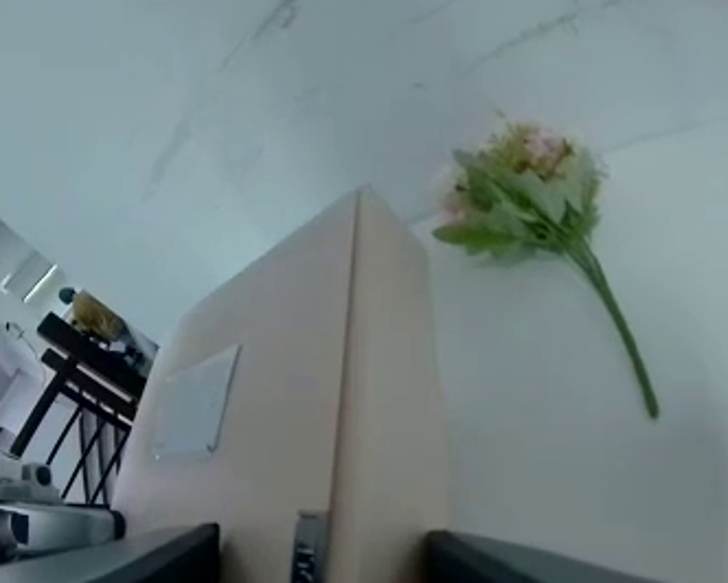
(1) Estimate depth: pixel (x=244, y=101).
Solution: 38.3 centimeters
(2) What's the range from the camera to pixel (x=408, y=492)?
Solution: 8.2 centimeters
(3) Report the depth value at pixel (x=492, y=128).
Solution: 34.1 centimeters
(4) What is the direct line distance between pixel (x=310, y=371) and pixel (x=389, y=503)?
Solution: 4.4 centimeters
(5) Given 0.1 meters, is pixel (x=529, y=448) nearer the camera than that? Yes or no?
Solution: no
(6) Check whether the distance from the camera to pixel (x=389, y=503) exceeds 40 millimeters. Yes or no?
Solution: yes
